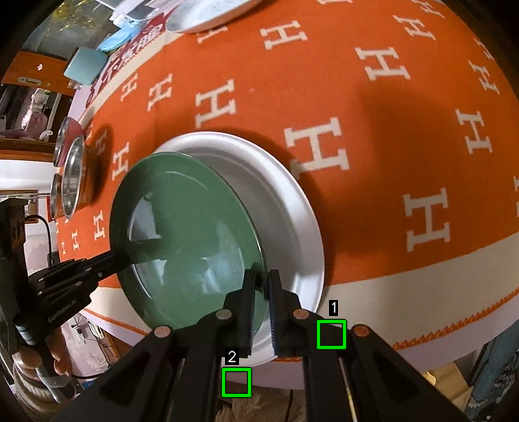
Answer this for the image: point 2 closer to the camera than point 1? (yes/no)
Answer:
no
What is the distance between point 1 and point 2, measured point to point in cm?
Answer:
They're about 20.7cm apart.
